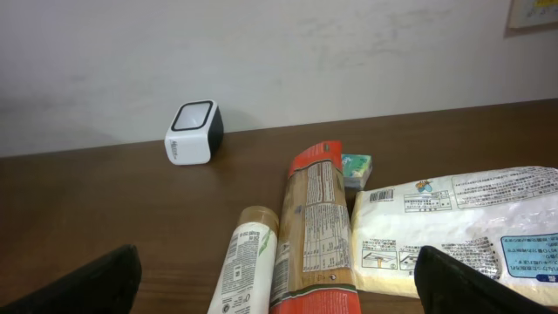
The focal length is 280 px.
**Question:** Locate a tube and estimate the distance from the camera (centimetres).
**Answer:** [248, 268], 24.9 cm

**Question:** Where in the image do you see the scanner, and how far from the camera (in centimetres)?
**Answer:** [193, 132], 52.7 cm

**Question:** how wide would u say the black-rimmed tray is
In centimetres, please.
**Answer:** I can't spot any black-rimmed tray.

